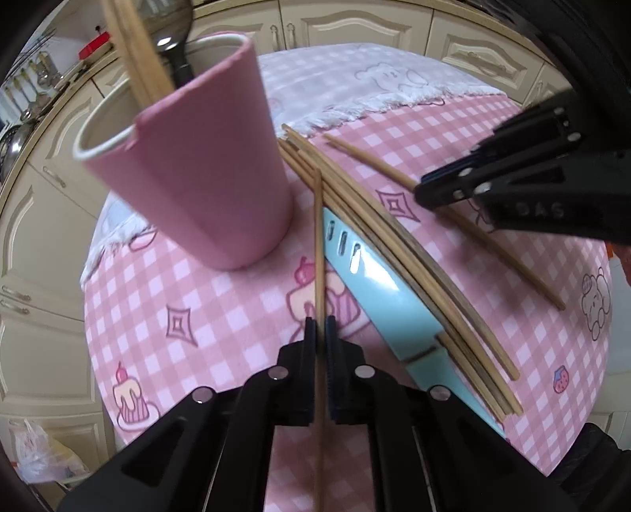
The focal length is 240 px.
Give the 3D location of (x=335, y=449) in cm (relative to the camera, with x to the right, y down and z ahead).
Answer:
(1.1, 10.7, 10.3)

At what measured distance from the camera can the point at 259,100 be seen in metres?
0.075

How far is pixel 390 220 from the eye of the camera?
0.144 m

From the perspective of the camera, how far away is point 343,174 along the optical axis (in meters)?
0.158

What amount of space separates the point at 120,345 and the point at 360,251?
18.4cm

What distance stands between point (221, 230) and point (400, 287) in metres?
0.094

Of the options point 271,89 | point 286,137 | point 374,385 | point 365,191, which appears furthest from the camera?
point 271,89

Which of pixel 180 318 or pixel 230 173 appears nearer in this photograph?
pixel 230 173

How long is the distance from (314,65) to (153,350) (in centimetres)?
32.7

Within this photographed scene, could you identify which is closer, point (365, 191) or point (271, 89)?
point (365, 191)

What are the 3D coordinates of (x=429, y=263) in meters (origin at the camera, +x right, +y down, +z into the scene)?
(0.067, 0.004, 0.132)

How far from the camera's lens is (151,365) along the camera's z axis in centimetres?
12.4

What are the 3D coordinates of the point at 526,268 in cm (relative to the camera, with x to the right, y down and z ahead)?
(15.4, 0.8, 12.8)

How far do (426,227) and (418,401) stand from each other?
112 mm

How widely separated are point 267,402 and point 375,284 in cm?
8.6

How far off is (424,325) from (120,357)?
206 millimetres

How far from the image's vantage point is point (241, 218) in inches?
4.14

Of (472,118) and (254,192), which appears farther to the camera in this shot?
(472,118)

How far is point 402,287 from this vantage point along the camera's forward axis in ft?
0.405

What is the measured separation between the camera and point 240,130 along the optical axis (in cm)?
7.2

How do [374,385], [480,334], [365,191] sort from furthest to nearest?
[365,191] → [480,334] → [374,385]

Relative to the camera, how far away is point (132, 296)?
0.466 ft

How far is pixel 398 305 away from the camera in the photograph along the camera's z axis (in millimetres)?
122
